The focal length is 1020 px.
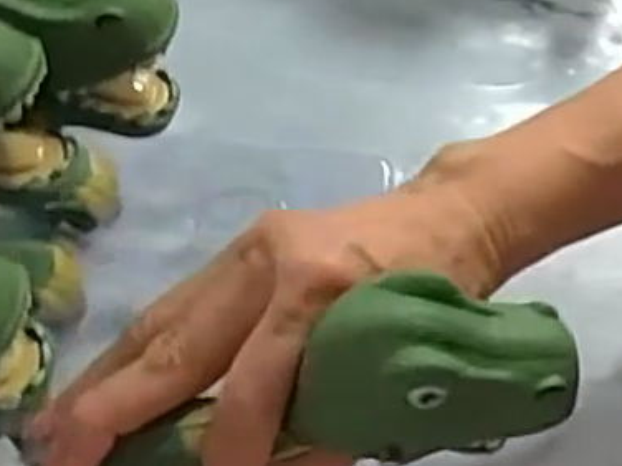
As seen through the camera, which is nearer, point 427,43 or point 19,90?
point 19,90

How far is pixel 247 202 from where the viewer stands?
49.7 cm

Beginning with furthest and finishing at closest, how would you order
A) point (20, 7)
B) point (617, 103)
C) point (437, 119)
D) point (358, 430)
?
point (437, 119) > point (617, 103) > point (20, 7) > point (358, 430)

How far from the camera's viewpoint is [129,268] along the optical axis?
46.9cm

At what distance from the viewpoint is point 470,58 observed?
536mm

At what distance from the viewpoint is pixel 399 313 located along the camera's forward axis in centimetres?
25.9

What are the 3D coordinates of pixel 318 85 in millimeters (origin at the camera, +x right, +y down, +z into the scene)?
(4, -78, 531)

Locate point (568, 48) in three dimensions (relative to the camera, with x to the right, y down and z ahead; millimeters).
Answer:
(139, -99, 532)

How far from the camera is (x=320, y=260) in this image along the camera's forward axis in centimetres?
30.4

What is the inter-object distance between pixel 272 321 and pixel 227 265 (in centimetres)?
2.8

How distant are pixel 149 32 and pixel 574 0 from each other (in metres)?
0.308

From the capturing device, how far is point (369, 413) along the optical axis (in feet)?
0.868

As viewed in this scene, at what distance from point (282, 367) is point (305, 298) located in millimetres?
21

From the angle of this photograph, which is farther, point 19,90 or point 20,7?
point 20,7

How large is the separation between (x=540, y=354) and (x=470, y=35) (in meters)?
0.311

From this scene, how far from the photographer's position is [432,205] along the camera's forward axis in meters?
0.341

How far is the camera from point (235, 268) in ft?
1.030

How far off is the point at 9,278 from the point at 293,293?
7.7 cm

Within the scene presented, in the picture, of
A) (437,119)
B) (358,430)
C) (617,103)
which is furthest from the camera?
(437,119)

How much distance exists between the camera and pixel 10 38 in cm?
29.5

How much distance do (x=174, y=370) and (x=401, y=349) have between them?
8.3 cm

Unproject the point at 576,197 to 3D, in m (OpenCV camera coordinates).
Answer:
(0.091, -0.012, 0.341)

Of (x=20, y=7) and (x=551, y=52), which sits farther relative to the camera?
(x=551, y=52)
